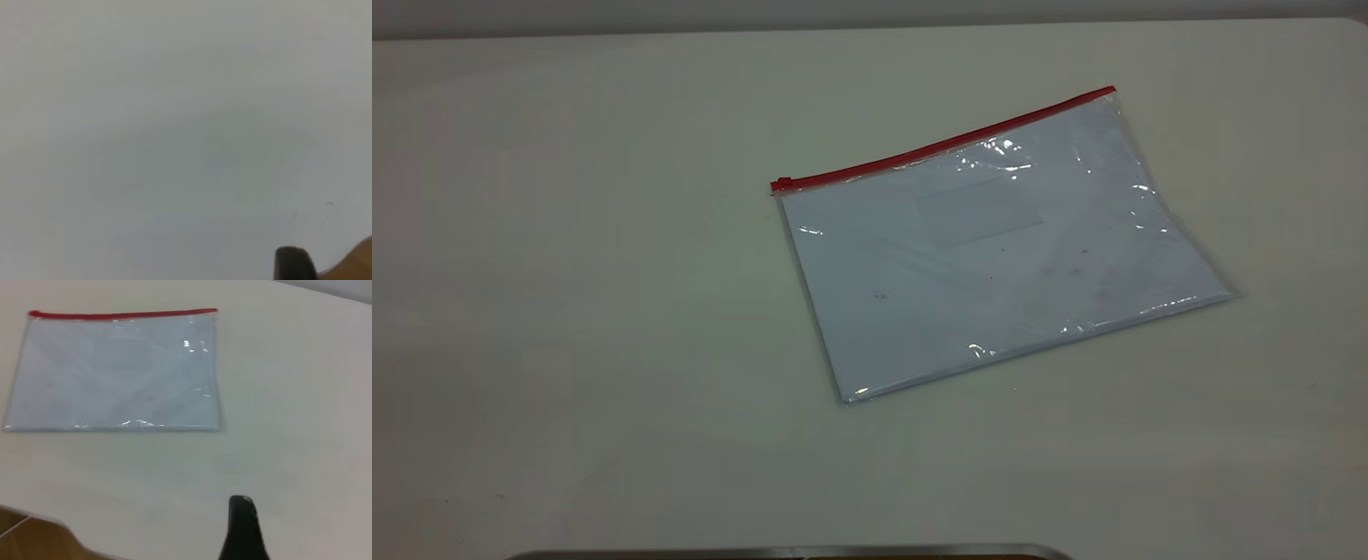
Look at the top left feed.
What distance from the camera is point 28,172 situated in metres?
0.490

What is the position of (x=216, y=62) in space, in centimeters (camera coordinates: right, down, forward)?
(3.1, -7.8, 51.0)

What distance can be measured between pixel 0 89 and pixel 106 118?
0.379 feet

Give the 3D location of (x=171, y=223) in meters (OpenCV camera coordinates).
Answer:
(-0.013, 0.076, 0.456)

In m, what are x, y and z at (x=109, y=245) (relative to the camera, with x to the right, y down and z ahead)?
(-0.069, 0.095, 0.455)

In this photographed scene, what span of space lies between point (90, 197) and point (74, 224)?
0.029 meters

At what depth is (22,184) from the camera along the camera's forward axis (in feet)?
1.596

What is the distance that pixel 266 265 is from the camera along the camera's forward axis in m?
0.112

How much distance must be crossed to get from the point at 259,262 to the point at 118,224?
1.182 ft

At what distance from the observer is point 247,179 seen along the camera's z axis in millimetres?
463

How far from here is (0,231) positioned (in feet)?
1.549

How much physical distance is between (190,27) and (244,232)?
0.220m

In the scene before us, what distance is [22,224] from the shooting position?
1.550ft

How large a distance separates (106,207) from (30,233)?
7.2 centimetres

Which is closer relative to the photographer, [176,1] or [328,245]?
[328,245]

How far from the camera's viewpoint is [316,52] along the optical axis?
1.644 feet

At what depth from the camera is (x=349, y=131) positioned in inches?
18.42

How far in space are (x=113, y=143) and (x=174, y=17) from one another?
5.88 inches

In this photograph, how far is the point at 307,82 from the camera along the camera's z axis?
49.1cm
